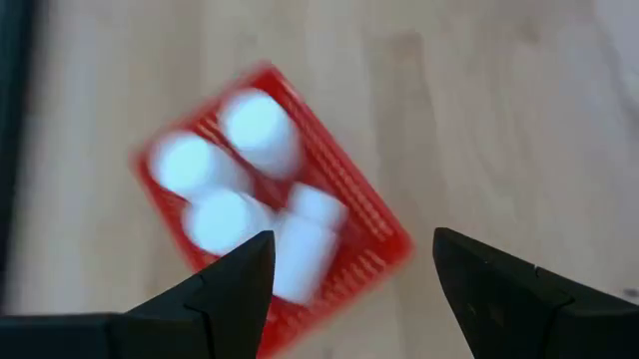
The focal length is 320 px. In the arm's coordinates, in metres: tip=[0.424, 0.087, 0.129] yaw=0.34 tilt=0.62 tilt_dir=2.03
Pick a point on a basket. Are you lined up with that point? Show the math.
Basket: at (374, 224)
Going straight down, the gripper lands at: (352, 254)
Error right in the picture ≈ 0.015 m
Error up in the picture ≈ 0.017 m
Picture right, in the arm's axes = (cos(yaw), sin(yaw)) = (cos(0.34), sin(0.34)) = (0.943, 0.333)
Picture up, in the arm's axes = (-sin(yaw), cos(yaw)) = (-0.333, 0.943)
Move = error right * picture right + error up * picture up = 0.015 * (0.943, 0.333) + 0.017 * (-0.333, 0.943) = (0.008, 0.021) m
Target = tip + move = (0.424, 0.087) + (0.008, 0.021) = (0.432, 0.108) m
Distance to move = sqrt(0.008^2 + 0.021^2) = 0.022 m
Lined up (within 0.02 m)? 0.022 >= 0.02, so no
